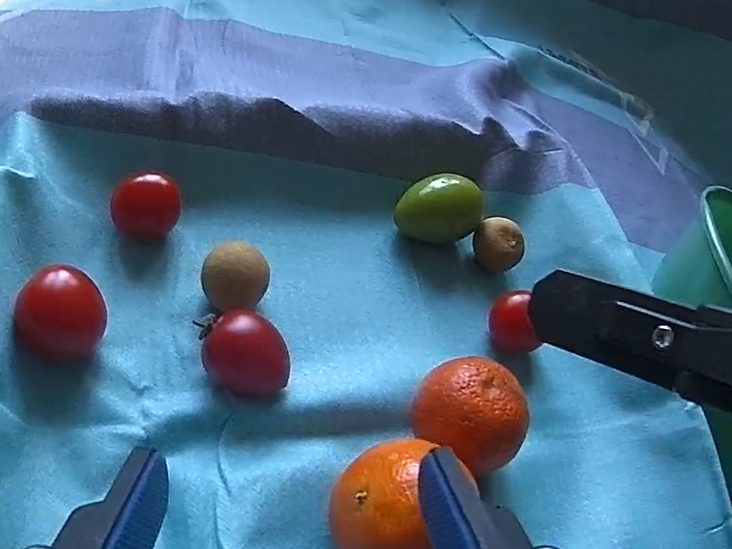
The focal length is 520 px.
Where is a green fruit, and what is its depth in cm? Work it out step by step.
Location: (443, 208)
Opposite edges: (438, 174), (438, 243)
Span in pixels = 243 - 174 = 69 px
Actual span ≈ 3.2 cm
Depth = focal length · actual span / span in pixels = 520 · 3.2 / 69 = 24.1 cm
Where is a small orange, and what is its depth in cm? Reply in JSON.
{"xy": [471, 401], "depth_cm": 16.2}
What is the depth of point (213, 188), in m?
0.22
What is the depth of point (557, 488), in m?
0.19
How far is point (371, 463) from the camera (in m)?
0.14
